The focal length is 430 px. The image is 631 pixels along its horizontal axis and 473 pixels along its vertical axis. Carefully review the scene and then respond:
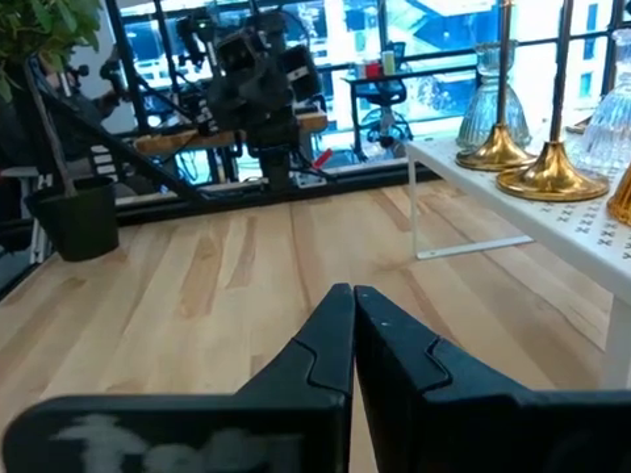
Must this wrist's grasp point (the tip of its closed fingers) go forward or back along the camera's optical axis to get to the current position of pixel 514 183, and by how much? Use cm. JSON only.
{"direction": "forward", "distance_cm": 16.9}

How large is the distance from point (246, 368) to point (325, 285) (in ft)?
0.471

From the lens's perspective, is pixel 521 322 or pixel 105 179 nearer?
pixel 521 322

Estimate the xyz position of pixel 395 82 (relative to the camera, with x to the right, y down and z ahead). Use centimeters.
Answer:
(63.5, -123.2, 339.2)

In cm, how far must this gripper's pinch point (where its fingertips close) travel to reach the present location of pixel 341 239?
47.2

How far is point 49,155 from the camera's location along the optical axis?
24.41 inches

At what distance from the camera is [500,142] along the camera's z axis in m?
0.340

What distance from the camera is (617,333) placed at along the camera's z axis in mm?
184

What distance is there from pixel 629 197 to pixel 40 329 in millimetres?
525

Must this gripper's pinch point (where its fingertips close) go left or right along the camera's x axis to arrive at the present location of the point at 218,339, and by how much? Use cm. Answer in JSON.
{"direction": "left", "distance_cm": 10.2}

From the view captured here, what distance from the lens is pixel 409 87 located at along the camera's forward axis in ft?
11.200

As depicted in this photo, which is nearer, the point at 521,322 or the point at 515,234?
the point at 521,322

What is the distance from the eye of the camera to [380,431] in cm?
8.2

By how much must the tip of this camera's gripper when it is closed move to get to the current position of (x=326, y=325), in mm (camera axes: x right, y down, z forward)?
(-10, -1, -28)

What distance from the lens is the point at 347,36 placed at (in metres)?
3.328

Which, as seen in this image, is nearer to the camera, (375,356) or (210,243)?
(375,356)

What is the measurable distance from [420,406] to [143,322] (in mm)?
431

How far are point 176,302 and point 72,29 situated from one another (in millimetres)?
333

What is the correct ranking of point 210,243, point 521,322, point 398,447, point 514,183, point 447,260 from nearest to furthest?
point 398,447, point 514,183, point 521,322, point 447,260, point 210,243

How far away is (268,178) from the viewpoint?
0.750 metres

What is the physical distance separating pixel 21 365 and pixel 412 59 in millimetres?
3508

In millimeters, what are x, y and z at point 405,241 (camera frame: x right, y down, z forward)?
(116, 6, 551)

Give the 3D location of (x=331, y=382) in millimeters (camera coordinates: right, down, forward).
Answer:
(2, 21, 60)

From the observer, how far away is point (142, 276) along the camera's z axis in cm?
54.4

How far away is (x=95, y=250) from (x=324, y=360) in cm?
64.5

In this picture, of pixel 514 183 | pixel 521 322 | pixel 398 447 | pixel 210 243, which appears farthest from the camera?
pixel 210 243

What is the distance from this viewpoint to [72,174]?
2.183 ft
